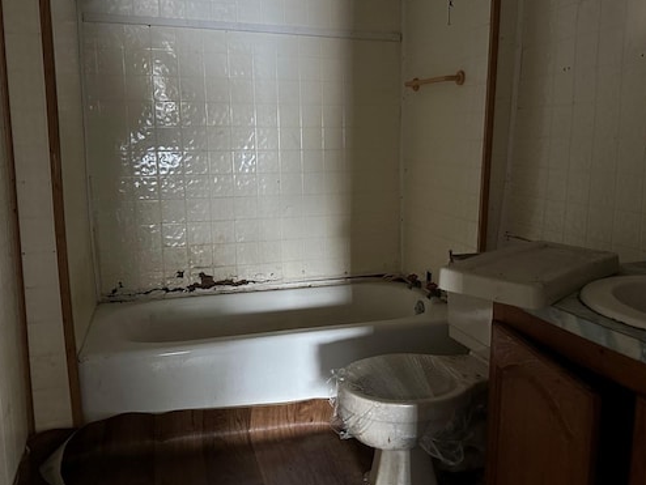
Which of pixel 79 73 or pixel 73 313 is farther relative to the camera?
pixel 79 73

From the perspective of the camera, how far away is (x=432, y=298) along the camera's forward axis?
2.69 metres

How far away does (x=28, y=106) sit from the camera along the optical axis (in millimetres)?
1857

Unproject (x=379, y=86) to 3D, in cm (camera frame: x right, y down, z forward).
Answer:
(31, -86, 303)

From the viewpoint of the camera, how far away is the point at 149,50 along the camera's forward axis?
2.64m

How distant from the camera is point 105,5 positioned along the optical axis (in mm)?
2551

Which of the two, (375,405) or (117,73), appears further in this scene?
(117,73)

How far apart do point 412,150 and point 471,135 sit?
1.99 feet

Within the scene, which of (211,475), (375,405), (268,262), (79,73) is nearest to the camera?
(375,405)

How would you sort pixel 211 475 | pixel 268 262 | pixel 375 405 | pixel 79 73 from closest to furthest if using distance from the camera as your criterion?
1. pixel 375 405
2. pixel 211 475
3. pixel 79 73
4. pixel 268 262

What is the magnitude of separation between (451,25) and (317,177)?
103cm

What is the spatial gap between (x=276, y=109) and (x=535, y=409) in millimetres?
2074

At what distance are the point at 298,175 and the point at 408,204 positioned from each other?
65cm

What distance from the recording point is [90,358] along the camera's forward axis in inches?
83.4

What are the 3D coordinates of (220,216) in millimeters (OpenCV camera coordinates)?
(-523, -135, 2876)

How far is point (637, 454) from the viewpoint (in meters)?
1.01

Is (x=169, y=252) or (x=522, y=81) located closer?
(x=522, y=81)

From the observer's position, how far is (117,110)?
8.65 feet

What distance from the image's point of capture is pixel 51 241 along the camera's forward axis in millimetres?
1948

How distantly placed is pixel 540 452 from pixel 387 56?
7.63 ft

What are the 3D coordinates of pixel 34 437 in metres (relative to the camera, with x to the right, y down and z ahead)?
(-1.01, 0.68, 2.04)

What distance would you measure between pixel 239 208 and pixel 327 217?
488mm

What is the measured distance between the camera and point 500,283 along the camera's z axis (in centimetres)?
124
